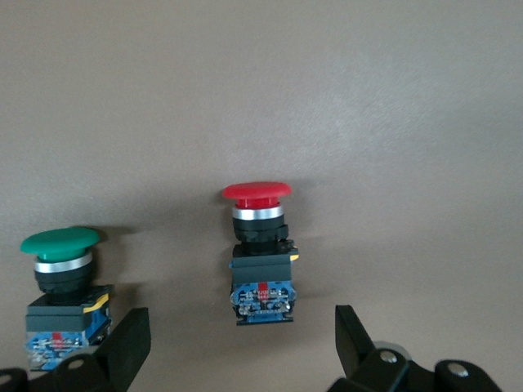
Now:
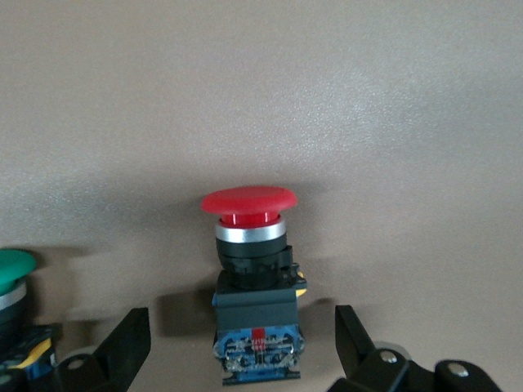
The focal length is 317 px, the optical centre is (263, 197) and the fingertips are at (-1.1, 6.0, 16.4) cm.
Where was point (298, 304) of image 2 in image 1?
[293, 267]
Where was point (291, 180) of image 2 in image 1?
[288, 178]
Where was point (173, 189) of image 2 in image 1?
[200, 184]
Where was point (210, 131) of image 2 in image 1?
[228, 140]
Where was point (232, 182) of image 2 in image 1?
[244, 178]
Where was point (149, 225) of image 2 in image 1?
[181, 210]
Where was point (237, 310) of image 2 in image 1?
[247, 269]
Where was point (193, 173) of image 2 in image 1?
[215, 171]
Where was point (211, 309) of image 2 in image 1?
[229, 271]
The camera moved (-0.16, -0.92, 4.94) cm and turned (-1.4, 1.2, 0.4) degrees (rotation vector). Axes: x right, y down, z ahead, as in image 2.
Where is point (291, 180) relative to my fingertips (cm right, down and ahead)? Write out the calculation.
Match in image 1: (288, 178)
Lens distortion: small
With the camera's turn undone = (288, 178) rotated by (1.4, -1.2, -0.4) degrees = (281, 170)
Shift in x = 281 - 291 = -10 px
Pixels from centre = 281 - 263 = 18 px
Depth = (focal length × move right - pixels from centre × move ahead) / shift = (317 × (-0.16) - 18 × 4.94) / (-10) = (-50.72 - 88.92) / (-10) = -139.64 / (-10) = 14.0 cm
Right of the camera = (x - centre x) × depth / focal length = (291 - 263) × 14.0 / 317 = 1.2 cm
Down from the camera = (y - centre y) × depth / focal length = (180 - 197) × 14.0 / 317 = -0.8 cm
From the fingertips = (right, down, depth) - fingertips = (1.2, -0.8, 14.0) - (-1.1, 6.0, 16.4) = (2.3, -6.8, -2.4) cm
Between the fingers? no
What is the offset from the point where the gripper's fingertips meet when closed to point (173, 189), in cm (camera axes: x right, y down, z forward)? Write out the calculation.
Match in image 1: (200, 184)
Lens distortion: small
With the camera's turn undone = (200, 184) rotated by (1.4, -1.2, -0.4) degrees = (193, 177)
Shift in x = 193 - 173 = 20 px
Pixels from centre = 193 - 263 = -70 px
Depth = (focal length × move right - pixels from centre × move ahead) / shift = (317 × (-0.16) - (-70) × 4.94) / 20 = (-50.72 - (-345.8)) / 20 = 295.08 / 20 = 14.8 cm
Right of the camera = (x - centre x) × depth / focal length = (173 - 263) × 14.8 / 317 = -4.2 cm
Down from the camera = (y - centre y) × depth / focal length = (189 - 197) × 14.8 / 317 = -0.4 cm
From the fingertips = (right, down, depth) - fingertips = (-4.2, -0.4, 14.8) - (-1.1, 6.0, 16.4) = (-3.1, -6.4, -1.6) cm
Between the fingers? no
